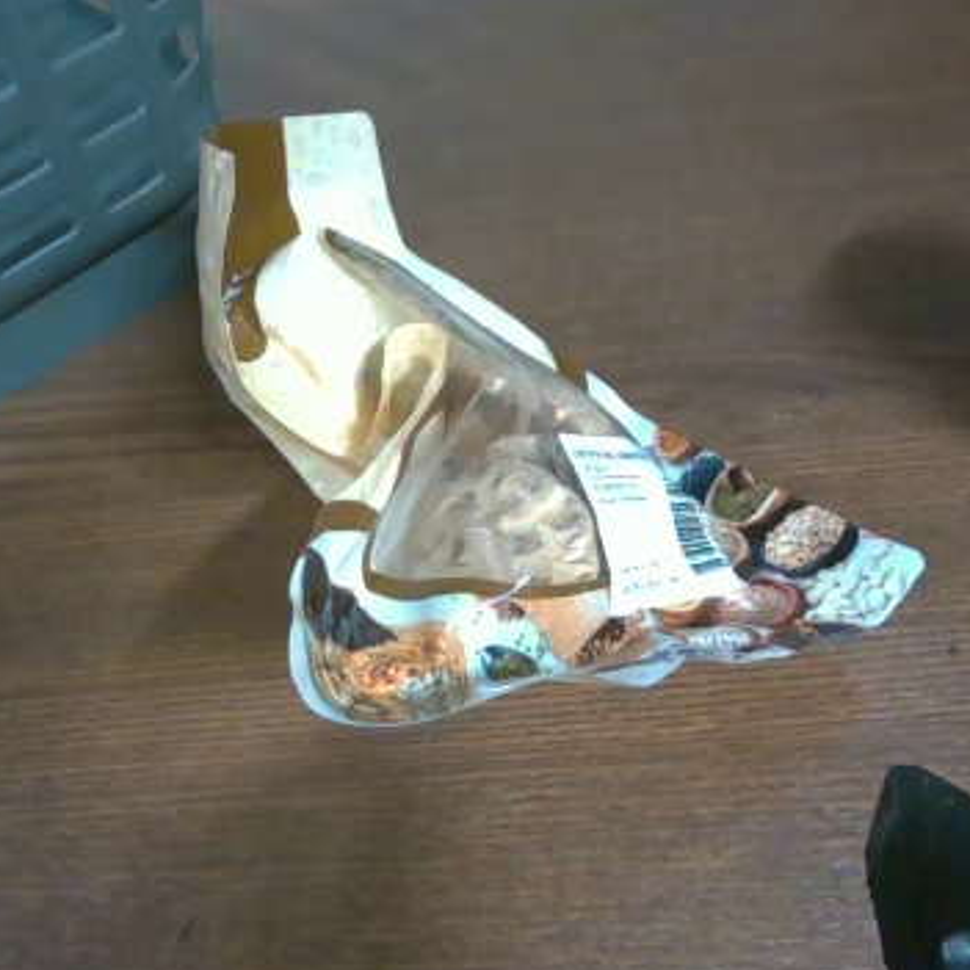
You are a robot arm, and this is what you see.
To line the gripper up with the snack pouch, it needs to move 1.0 in right.
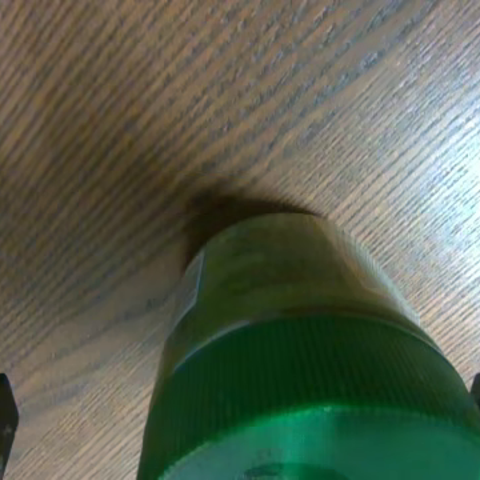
To line the gripper up with the green-lidded jar, it needs to move 0.4 in right.
